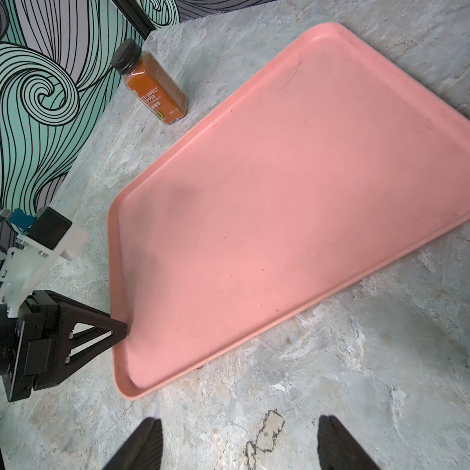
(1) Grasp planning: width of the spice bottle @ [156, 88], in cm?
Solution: 5.3cm
